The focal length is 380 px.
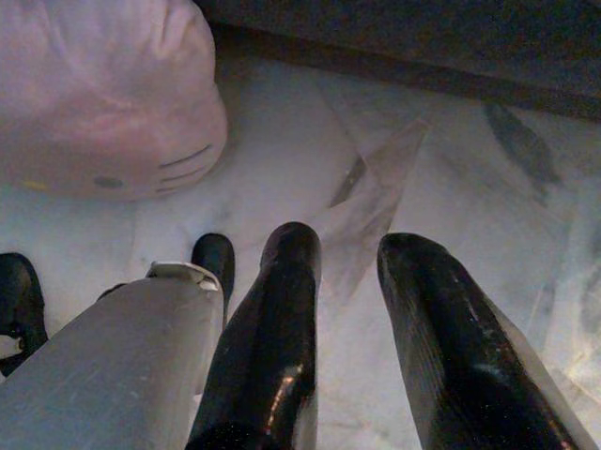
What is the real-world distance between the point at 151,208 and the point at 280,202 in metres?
0.20

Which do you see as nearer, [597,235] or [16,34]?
[16,34]

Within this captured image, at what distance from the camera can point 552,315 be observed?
700 millimetres

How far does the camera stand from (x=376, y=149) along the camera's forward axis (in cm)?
65.9

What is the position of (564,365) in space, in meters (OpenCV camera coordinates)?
(0.479, 0.262, 0.687)

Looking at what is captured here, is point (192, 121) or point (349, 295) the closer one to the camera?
point (192, 121)

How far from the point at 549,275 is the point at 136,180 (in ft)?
2.39

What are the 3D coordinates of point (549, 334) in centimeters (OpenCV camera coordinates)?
(45.6, 20.8, 69.3)

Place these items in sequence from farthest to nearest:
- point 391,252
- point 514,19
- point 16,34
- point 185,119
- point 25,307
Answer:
1. point 25,307
2. point 185,119
3. point 514,19
4. point 16,34
5. point 391,252

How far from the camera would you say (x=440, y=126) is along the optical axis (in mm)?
684

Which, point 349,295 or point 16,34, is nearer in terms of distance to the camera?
point 16,34

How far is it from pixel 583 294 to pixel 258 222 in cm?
62.7

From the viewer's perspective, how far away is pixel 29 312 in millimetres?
555

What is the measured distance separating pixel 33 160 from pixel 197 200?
23.4 centimetres

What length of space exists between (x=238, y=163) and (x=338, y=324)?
1.025 feet

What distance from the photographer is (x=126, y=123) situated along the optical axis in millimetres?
385

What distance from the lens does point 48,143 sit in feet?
1.24

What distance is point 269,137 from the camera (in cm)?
62.6

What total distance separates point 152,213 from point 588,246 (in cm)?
79.4

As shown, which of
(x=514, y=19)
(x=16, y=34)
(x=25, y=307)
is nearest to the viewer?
(x=16, y=34)

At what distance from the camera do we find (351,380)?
63.3 centimetres

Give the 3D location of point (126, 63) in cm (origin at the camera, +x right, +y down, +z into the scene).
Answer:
(-15.3, -13.8, 33.1)

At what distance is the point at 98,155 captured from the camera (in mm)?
411
